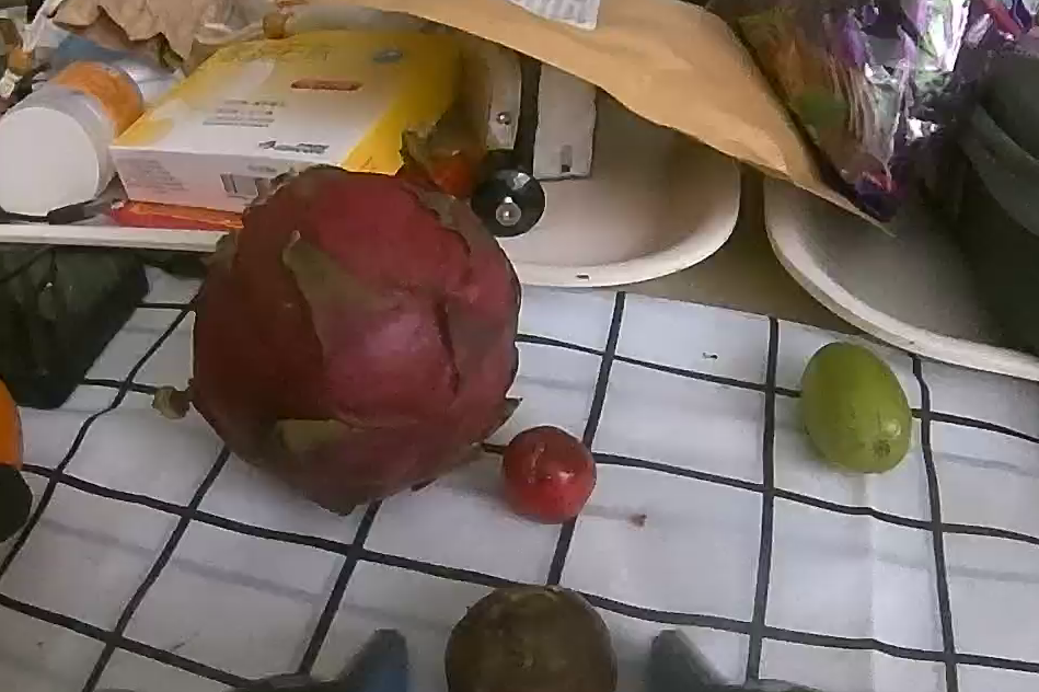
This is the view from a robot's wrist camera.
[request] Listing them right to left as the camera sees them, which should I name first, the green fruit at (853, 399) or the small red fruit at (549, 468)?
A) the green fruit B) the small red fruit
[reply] A)
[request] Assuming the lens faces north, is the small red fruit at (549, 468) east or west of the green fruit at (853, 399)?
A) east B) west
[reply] B)
